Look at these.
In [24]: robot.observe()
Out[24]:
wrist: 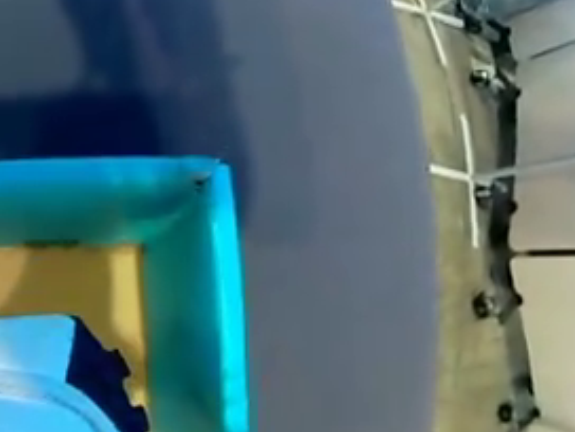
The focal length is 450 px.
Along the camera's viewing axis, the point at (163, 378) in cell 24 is 20.5 centimeters out.
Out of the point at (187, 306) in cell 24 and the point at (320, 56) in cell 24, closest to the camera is the point at (187, 306) in cell 24.
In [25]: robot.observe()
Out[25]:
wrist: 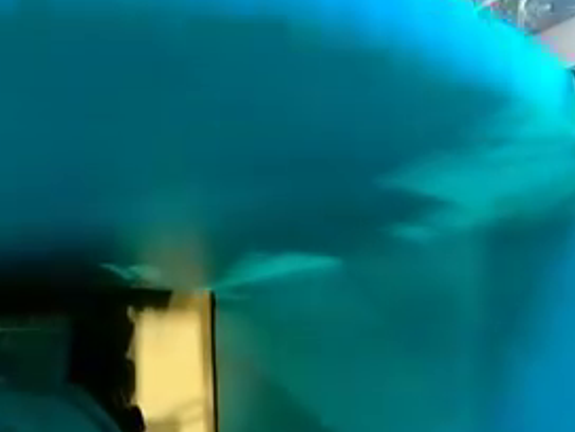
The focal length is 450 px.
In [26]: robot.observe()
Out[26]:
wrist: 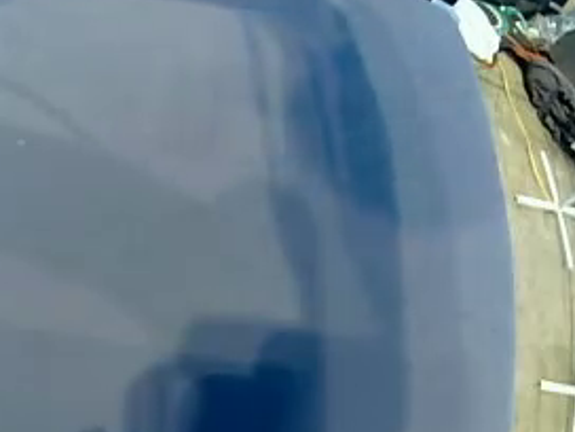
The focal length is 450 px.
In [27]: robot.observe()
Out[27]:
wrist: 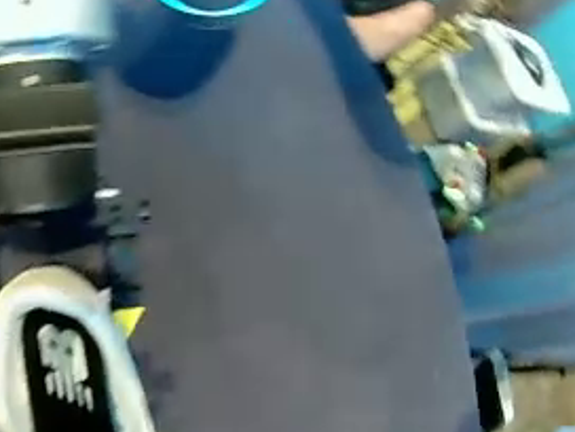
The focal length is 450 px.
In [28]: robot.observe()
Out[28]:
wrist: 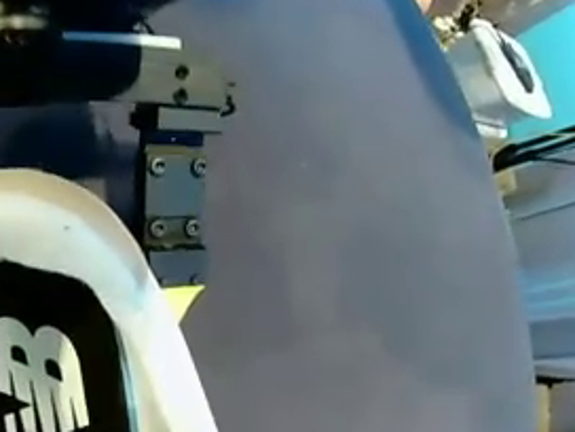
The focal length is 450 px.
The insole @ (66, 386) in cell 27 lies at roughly 24.8 centimeters from the camera.
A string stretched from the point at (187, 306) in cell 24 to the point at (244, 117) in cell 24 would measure 17.2 centimeters.
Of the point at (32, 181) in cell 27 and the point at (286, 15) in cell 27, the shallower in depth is the point at (32, 181) in cell 27.
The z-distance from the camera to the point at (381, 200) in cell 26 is 40.7 centimeters.
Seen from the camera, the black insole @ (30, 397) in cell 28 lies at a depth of 11.2 centimeters.
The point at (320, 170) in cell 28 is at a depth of 26.3 centimeters.
